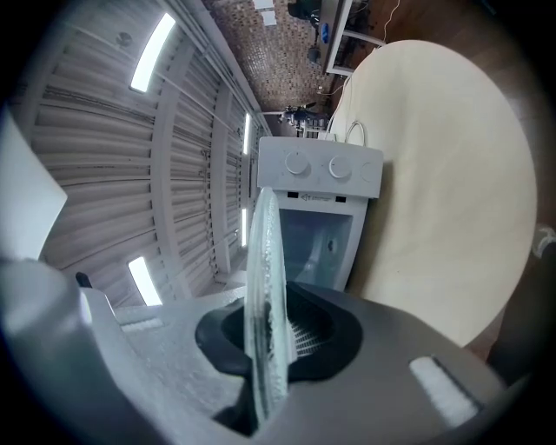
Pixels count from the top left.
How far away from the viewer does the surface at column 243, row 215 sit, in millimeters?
Depth: 3616 millimeters.
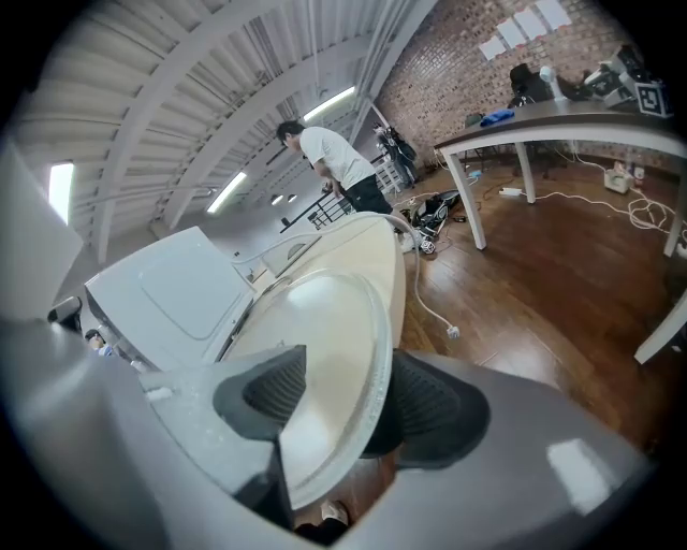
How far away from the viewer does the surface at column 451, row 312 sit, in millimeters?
Depth: 773 millimeters.
